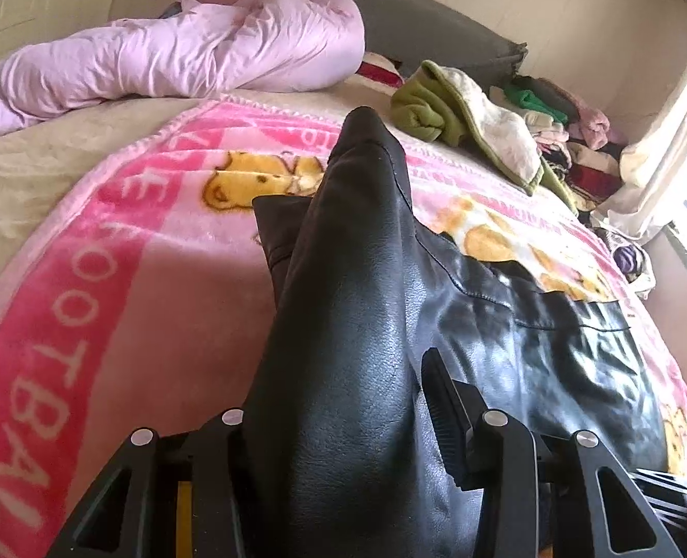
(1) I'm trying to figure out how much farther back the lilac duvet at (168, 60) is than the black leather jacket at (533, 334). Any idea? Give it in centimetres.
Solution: 17.8 cm
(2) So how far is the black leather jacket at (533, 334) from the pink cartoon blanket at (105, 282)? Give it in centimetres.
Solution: 35.0 cm
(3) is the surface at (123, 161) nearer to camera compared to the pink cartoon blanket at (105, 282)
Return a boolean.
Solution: False
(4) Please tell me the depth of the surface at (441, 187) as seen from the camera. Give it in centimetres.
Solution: 47.9 cm
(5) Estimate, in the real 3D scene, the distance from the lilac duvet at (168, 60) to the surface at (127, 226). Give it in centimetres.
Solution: 44.5 cm
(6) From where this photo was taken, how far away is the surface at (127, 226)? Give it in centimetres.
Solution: 22.3 cm
